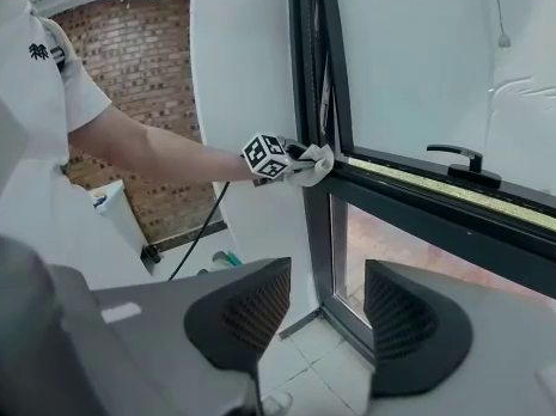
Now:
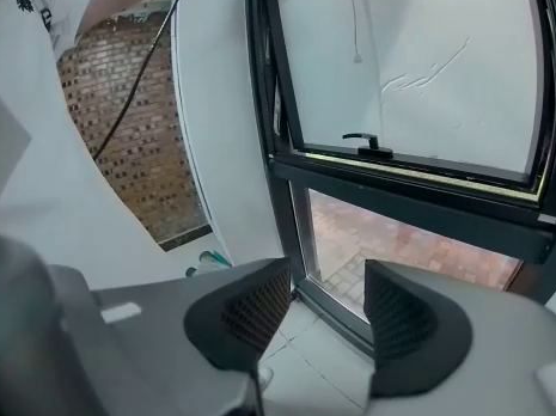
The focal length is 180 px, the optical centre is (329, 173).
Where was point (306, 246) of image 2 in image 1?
[339, 262]
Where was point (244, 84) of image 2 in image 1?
[282, 63]
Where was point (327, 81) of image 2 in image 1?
[405, 68]
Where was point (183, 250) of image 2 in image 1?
[195, 248]
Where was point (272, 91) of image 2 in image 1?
[320, 75]
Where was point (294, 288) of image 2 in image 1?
[319, 306]
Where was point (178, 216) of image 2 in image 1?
[192, 211]
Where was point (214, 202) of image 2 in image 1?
[236, 218]
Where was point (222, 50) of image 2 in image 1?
[256, 15]
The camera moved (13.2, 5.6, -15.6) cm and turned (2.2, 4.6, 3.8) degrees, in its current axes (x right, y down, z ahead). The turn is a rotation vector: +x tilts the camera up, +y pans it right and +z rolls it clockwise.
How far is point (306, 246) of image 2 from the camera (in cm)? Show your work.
Same point in image 1: (339, 262)
Lens distortion: too large to triangulate
Depth by eye ≈ 95.1 cm
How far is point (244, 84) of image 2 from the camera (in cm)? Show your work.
Same point in image 1: (282, 63)
Lens distortion: too large to triangulate
Depth by eye ≈ 59.4 cm
